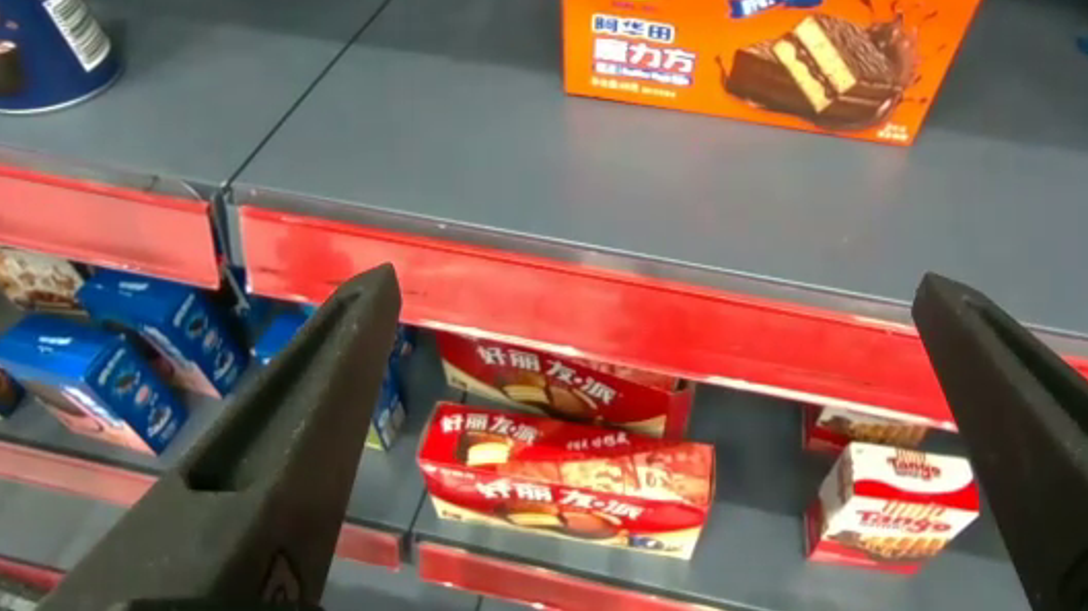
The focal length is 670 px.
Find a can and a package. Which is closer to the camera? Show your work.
Can: at (38, 56), depth ~ 30.7 cm
Package: at (605, 486), depth ~ 54.5 cm
Compare the depths: 30.7 < 54.5
Answer: can
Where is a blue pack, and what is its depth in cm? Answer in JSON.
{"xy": [161, 309], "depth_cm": 58.4}
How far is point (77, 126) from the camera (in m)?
0.317
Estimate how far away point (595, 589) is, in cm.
60.1
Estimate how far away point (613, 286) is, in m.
0.280
